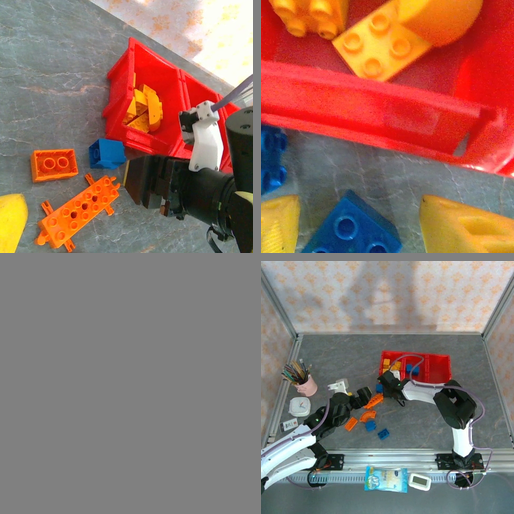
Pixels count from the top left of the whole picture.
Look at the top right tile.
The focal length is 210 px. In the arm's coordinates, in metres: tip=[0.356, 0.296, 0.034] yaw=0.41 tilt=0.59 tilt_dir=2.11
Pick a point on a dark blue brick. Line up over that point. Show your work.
Dark blue brick: at (349, 235)
Spot straight below the gripper: (360, 205)
Error right in the image ≈ -0.004 m
Error up in the image ≈ -0.009 m
Image right, in the arm's axes = (cos(yaw), sin(yaw)) = (cos(0.41), sin(0.41)) = (0.917, 0.399)
Image up, in the arm's axes = (-sin(yaw), cos(yaw)) = (-0.399, 0.917)
Move = error right * image right + error up * image up = -0.004 * (0.917, 0.399) + (-0.009) * (-0.399, 0.917) = (0.000, -0.010) m
Target = tip + move = (0.356, 0.296) + (0.000, -0.010) = (0.356, 0.286) m
Length of the move = sqrt(0.000^2 + (-0.010)^2) = 0.010 m
Lined up to begin with (within 0.02 m)? 0.010 < 0.02, so yes
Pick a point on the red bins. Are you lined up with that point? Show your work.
Red bins: at (347, 111)
Spot straight below the gripper: (360, 205)
Error right in the image ≈ -0.002 m
Error up in the image ≈ 0.037 m
Image right, in the arm's axes = (cos(yaw), sin(yaw)) = (cos(0.41), sin(0.41)) = (0.917, 0.399)
Image up, in the arm's axes = (-sin(yaw), cos(yaw)) = (-0.399, 0.917)
Move = error right * image right + error up * image up = -0.002 * (0.917, 0.399) + 0.037 * (-0.399, 0.917) = (-0.017, 0.033) m
Target = tip + move = (0.356, 0.296) + (-0.017, 0.033) = (0.339, 0.329) m
Length of the move = sqrt((-0.017)^2 + 0.033^2) = 0.037 m
Lined up (within 0.02 m)? 0.037 >= 0.02, so no
